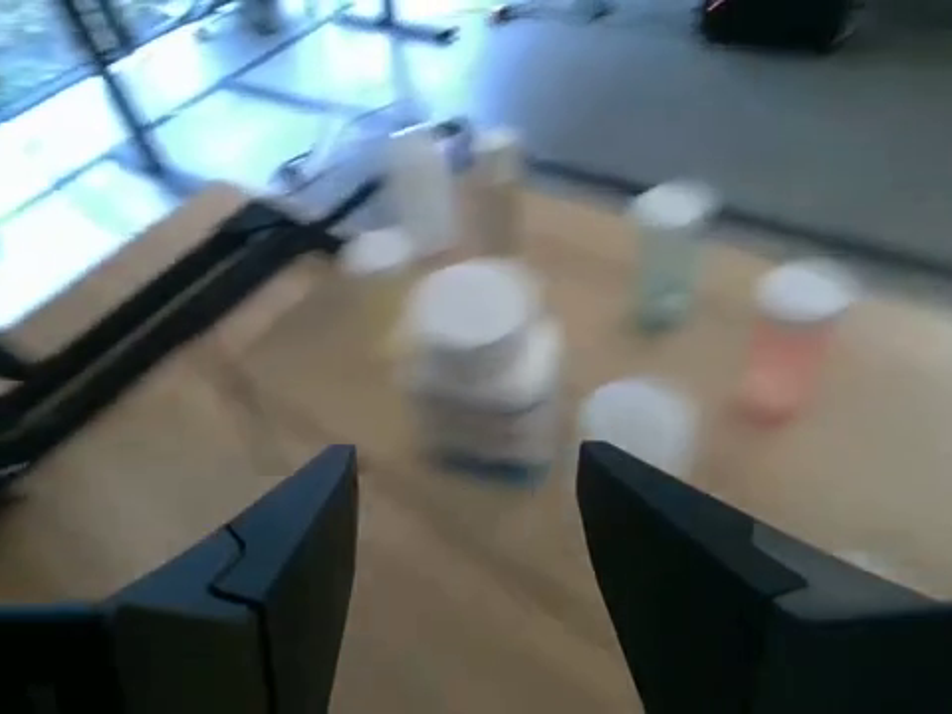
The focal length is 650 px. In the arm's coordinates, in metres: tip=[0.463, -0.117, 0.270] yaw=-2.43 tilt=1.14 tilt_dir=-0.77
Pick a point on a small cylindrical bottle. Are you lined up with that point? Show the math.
Small cylindrical bottle: at (808, 290)
Going straight down, the gripper lands at: (533, 706)
Error right in the image ≈ 0.107 m
Error up in the image ≈ 0.103 m
Image right, in the arm's axes = (cos(yaw), sin(yaw)) = (cos(-2.43), sin(-2.43)) = (-0.757, -0.653)
Image up, in the arm's axes = (-sin(yaw), cos(yaw)) = (0.653, -0.757)
Move = error right · image right + error up · image up = 0.107 · (-0.757, -0.653) + 0.103 · (0.653, -0.757) = (-0.014, -0.148) m
New position = tip + move = (0.463, -0.117) + (-0.014, -0.148) = (0.449, -0.265) m
Distance to move = √((-0.014)² + (-0.148)²) = 0.149 m
Lined up (within 0.02 m)? 0.149 ≥ 0.02, so no
